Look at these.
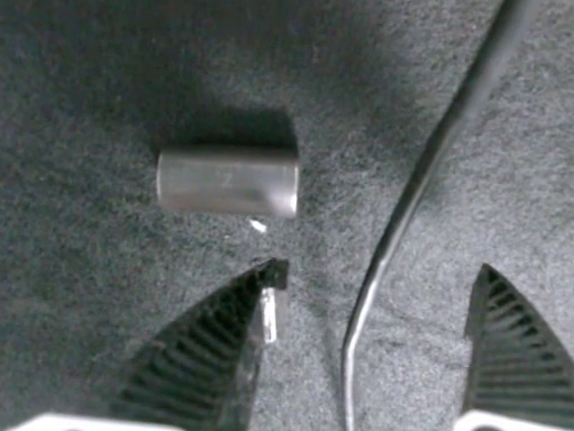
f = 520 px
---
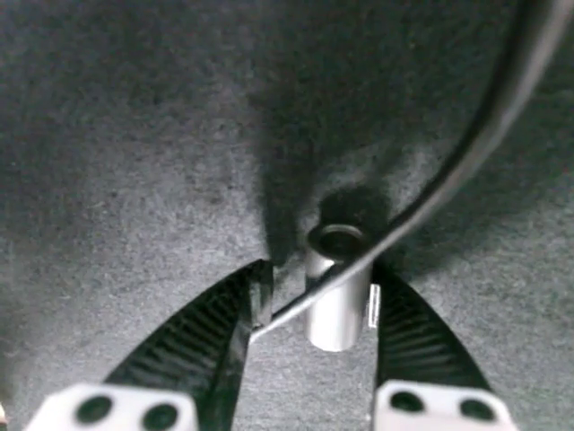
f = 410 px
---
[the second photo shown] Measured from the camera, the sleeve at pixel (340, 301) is 121 mm away.
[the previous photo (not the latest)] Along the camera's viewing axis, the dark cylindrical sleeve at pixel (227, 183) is 154 mm out.
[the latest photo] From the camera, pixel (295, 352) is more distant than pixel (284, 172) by 46 mm.
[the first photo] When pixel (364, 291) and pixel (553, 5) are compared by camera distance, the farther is pixel (364, 291).
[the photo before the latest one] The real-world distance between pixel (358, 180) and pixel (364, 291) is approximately 39 mm.
